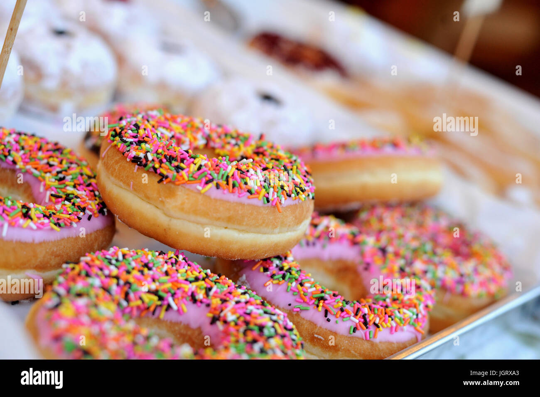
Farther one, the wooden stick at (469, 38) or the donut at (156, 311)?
The wooden stick.

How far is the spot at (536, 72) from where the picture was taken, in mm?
671mm.

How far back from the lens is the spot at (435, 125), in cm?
51.4cm.

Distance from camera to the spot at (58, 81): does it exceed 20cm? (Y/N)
Y.

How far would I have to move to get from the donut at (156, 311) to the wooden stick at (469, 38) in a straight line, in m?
0.393m.

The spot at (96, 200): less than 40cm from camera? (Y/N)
Y.

